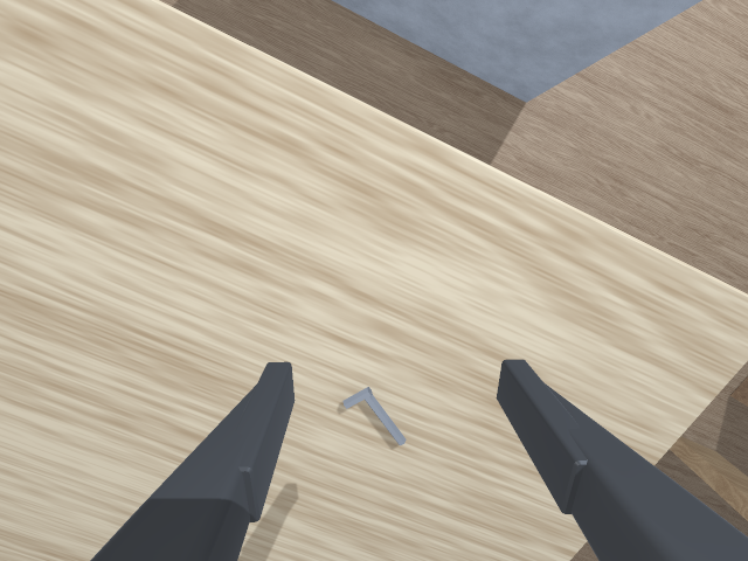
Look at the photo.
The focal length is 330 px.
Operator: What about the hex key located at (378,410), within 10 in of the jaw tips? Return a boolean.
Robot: True
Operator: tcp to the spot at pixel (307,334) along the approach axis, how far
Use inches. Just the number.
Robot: 4.1
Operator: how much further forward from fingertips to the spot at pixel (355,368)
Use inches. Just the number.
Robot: 4.0
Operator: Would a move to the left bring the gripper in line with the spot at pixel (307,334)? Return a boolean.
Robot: True
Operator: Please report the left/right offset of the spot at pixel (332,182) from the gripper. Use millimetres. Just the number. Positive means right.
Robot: -27
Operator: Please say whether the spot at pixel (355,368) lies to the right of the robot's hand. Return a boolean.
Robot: False
